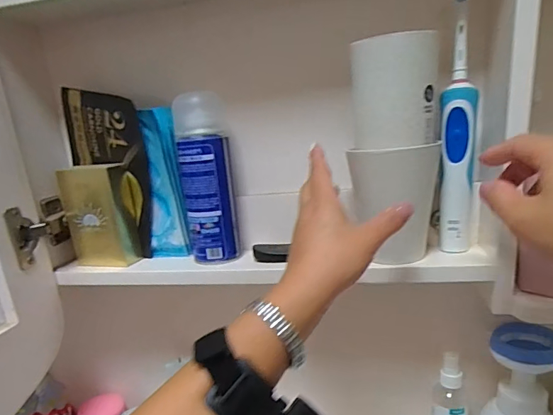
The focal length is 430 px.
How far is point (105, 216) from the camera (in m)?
0.454
